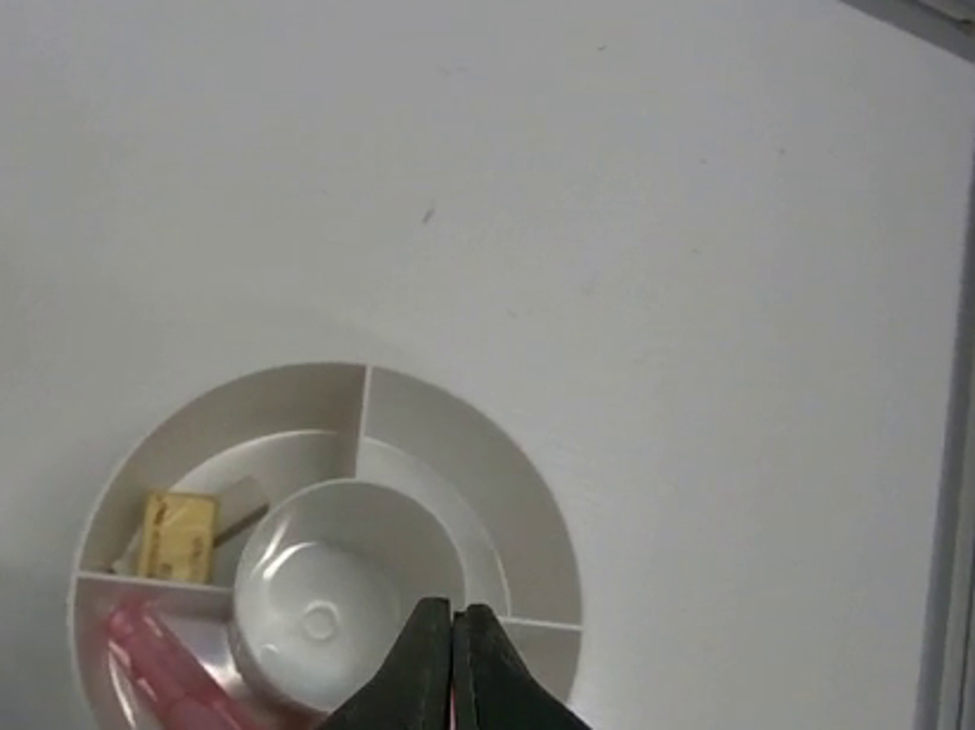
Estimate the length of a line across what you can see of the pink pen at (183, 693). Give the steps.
True size ≈ 1.8 cm
Endpoints: (158, 717), (207, 672)
Apparent size = √((207 − 158)² + (717 − 672)²) = 67 px
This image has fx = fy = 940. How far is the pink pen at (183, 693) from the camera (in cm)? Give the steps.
Distance from the camera = focal length × true size / apparent size = 940 × 1.8 / 67 = 25.3 cm
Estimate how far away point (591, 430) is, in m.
0.40
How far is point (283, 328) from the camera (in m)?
0.38
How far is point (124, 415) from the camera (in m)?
0.35
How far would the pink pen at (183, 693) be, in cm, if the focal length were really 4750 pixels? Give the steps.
Distance from the camera = focal length × true size / apparent size = 4750 × 1.8 / 67 = 127.6 cm
